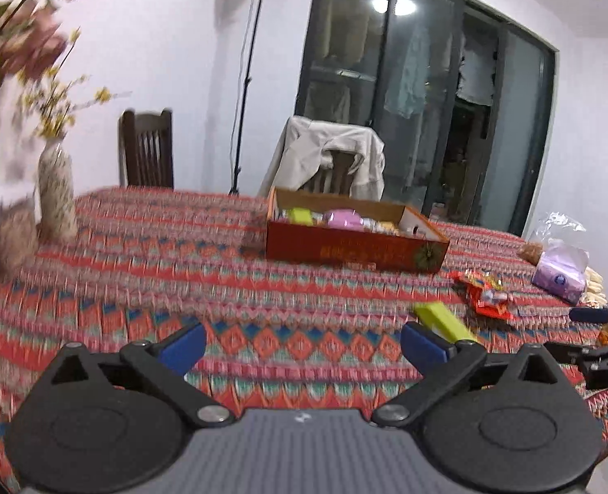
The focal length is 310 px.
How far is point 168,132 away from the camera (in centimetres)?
109.9

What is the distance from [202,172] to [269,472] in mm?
2120

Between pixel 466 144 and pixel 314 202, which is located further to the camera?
pixel 466 144

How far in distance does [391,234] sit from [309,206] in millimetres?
246

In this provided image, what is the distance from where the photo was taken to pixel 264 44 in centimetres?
165.5

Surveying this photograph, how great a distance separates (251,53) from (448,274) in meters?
1.64

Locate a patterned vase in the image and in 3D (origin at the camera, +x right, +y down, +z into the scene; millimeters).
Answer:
(56, 192), at (-420, -93, 390)

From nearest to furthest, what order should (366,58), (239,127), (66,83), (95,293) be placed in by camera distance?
(95,293)
(66,83)
(239,127)
(366,58)

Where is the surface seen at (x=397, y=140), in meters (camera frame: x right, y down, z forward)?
(0.762, -0.875, 2.332)

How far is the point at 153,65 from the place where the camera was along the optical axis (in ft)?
2.91

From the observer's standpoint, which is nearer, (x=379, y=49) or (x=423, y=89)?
(x=379, y=49)

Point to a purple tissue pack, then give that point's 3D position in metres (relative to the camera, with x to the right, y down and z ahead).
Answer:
(558, 274), at (0.556, 0.060, 0.496)

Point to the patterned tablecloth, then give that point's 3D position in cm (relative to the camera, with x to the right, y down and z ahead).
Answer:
[150, 263], at (-22.9, 2.4, 41.9)

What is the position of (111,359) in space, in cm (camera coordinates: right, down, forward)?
(-6.2, 3.6, 8.1)

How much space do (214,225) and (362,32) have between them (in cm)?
201.1

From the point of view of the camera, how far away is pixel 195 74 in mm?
1397

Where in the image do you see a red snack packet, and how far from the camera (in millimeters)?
(489,298), 397 millimeters

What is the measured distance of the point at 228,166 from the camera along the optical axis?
6.410 ft

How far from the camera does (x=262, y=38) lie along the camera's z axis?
64.37 inches

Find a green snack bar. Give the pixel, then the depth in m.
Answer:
[444, 322], 0.348 m

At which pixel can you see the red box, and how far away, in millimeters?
(356,244), 490 millimeters

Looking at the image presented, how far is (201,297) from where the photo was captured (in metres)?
0.37

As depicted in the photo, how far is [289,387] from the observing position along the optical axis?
0.26 meters
